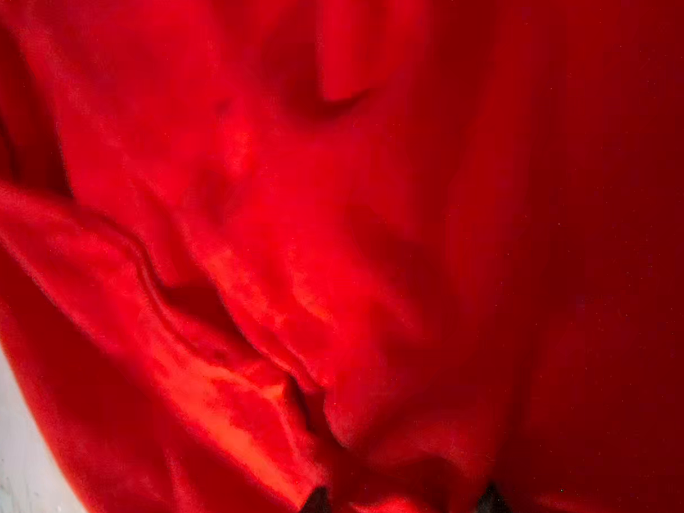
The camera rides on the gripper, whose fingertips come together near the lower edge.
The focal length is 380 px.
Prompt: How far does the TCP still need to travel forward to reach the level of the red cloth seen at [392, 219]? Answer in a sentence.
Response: In the gripper's forward direction, the gap from the tips to the red cloth seen at [392, 219] measures 1.6 cm.

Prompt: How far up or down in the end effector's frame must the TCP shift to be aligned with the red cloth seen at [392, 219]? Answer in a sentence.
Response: The up/down move of the end effector in its own frame that lines it up with the red cloth seen at [392, 219] is 6.3 cm up.

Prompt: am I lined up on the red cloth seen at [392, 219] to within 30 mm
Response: No

